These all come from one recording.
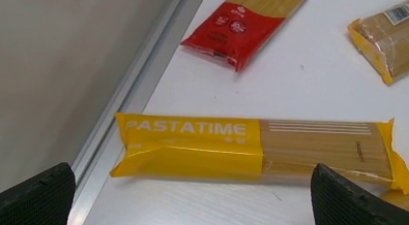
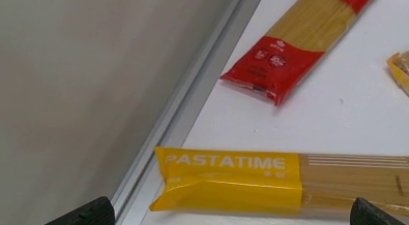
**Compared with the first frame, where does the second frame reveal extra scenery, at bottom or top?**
top

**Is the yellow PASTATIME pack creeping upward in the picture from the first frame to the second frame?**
no

